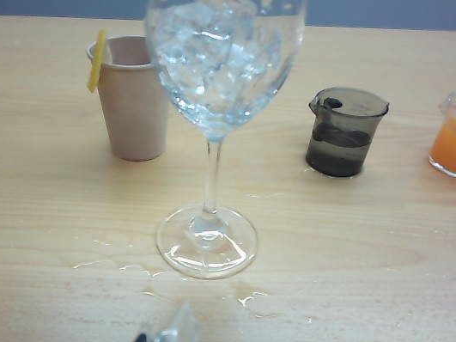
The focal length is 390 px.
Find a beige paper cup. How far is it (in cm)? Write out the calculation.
Location: (132, 97)
Endpoints: (118, 36), (148, 159)
Apparent size = sqrt((148 - 118)^2 + (159 - 36)^2) = 127 px
Real size: about 11.2 cm
Distance from the camera = focal length * real size / apparent size = 390 * 11.2 / 127 = 34.4 cm
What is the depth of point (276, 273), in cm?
26.1
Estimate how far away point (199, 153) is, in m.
0.376
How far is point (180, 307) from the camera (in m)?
0.238
